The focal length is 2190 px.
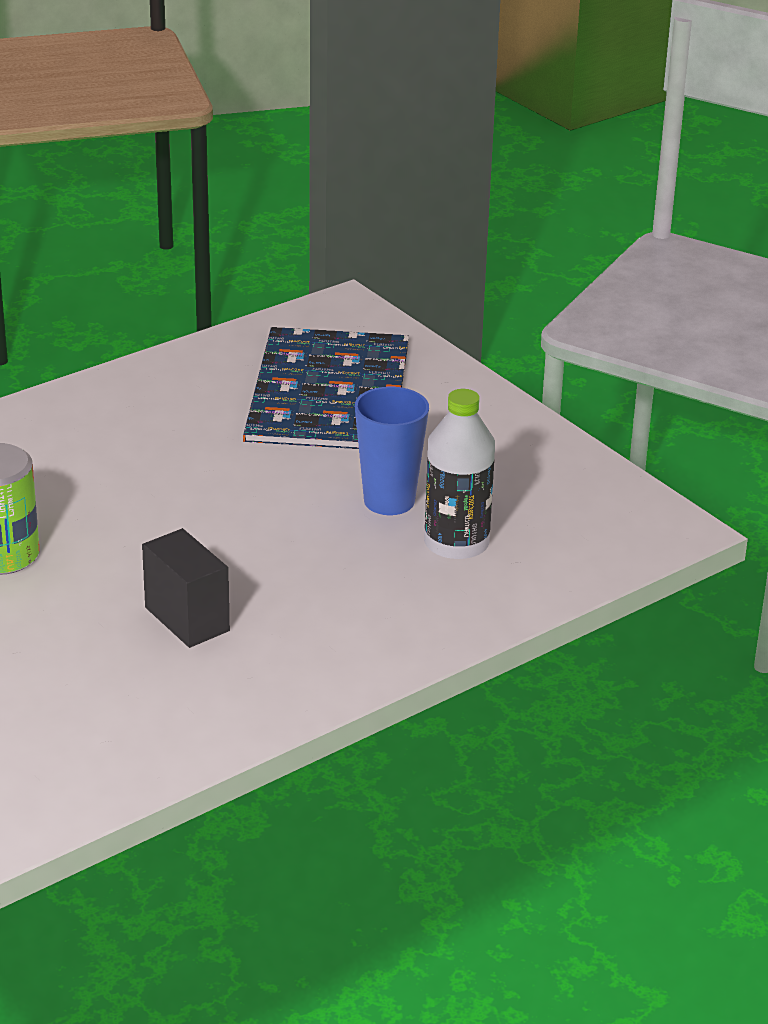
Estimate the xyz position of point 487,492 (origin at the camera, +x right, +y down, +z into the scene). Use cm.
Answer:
(10.1, -1.9, 213.9)

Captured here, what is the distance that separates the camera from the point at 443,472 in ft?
6.942

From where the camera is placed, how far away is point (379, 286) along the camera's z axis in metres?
3.765

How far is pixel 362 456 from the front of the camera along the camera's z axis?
2.201 m

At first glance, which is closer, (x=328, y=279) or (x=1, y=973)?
(x=1, y=973)

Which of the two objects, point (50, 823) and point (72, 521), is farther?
point (72, 521)

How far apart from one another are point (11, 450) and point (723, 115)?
320.9 centimetres

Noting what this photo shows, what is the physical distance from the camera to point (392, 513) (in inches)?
87.65

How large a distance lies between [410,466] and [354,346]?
33.2cm

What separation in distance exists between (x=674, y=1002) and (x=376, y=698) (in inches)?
37.65

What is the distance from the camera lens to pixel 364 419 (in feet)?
7.101

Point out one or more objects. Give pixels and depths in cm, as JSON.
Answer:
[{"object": "cup", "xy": [390, 446], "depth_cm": 217.1}, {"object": "bottle", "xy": [459, 480], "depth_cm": 211.5}]

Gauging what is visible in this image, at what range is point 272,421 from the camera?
2353mm

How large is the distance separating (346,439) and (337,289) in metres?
0.351

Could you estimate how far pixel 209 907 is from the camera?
9.401 ft

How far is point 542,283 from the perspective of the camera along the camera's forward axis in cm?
430.7

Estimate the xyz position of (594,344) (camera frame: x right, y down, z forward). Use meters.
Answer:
(0.306, -0.243, 3.186)

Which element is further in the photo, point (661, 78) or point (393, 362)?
point (661, 78)
